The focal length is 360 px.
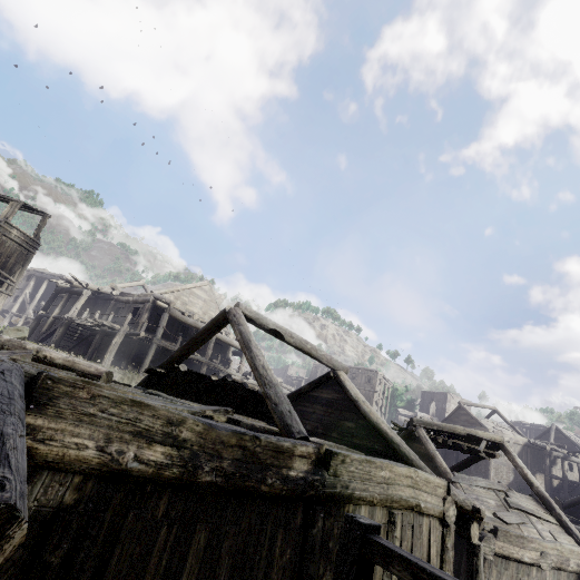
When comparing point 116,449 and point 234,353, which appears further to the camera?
point 234,353

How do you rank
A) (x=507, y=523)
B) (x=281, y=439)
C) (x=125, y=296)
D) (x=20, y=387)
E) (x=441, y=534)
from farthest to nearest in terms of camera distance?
(x=125, y=296) → (x=507, y=523) → (x=441, y=534) → (x=281, y=439) → (x=20, y=387)

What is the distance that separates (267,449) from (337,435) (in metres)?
6.83

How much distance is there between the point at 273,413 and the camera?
724cm

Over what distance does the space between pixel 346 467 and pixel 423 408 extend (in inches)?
2457

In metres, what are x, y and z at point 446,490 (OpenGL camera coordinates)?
(3.92, -4.98, -8.64)

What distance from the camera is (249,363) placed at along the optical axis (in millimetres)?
8665

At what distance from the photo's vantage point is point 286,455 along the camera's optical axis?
5723 millimetres

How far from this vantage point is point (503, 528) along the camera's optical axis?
1226 cm

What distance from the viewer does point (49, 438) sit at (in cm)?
370

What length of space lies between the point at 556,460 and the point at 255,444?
47.4 meters

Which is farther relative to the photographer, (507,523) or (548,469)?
(548,469)

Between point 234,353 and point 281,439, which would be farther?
point 234,353

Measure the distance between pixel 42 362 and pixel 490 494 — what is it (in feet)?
53.6

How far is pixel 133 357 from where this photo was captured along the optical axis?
24.4m

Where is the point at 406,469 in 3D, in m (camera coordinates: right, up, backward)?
(2.61, -3.98, -7.77)

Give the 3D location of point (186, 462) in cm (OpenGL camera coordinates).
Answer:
(-129, -218, -461)

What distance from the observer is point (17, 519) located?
1.79 m

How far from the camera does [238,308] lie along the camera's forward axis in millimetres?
10828

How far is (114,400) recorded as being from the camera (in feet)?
13.9

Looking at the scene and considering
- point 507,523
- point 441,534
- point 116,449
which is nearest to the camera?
point 116,449

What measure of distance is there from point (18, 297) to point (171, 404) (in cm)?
4864

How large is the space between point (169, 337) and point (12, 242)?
11.9m
